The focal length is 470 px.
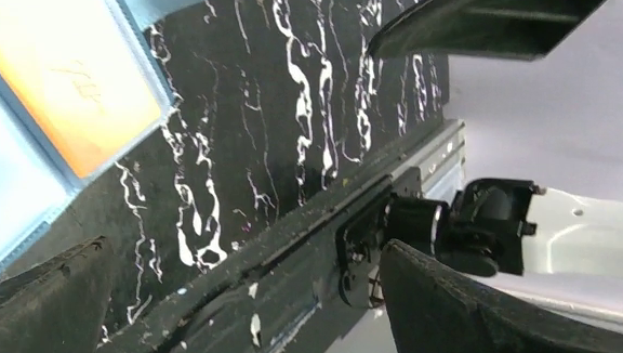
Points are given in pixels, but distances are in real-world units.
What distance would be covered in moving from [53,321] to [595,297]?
80.3 cm

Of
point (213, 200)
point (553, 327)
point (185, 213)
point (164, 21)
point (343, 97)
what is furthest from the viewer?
point (343, 97)

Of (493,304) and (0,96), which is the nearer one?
(493,304)

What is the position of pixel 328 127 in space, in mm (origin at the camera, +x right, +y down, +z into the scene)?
(13, -43, 422)

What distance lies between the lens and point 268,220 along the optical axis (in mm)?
357

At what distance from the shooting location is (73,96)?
19.6cm

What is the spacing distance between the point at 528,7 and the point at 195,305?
245 millimetres

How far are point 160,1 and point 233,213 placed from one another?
0.475ft

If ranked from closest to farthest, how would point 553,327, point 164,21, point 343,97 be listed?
point 553,327 < point 164,21 < point 343,97

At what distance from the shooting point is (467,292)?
102 millimetres

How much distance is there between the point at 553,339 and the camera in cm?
7.5

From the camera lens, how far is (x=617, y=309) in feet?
2.36

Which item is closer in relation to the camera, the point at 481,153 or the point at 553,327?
the point at 553,327

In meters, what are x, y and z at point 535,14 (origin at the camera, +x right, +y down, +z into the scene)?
(0.088, -0.064, 0.199)

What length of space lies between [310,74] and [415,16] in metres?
0.21

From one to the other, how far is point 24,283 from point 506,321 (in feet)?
0.32

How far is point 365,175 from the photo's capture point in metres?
0.49

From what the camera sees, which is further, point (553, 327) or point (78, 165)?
point (78, 165)

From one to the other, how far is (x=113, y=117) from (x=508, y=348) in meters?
0.19

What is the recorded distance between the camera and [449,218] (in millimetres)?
475

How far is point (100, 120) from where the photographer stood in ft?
0.68

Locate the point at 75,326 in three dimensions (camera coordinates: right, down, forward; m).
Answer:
(-0.059, 0.038, 0.109)

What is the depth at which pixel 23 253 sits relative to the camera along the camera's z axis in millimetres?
197
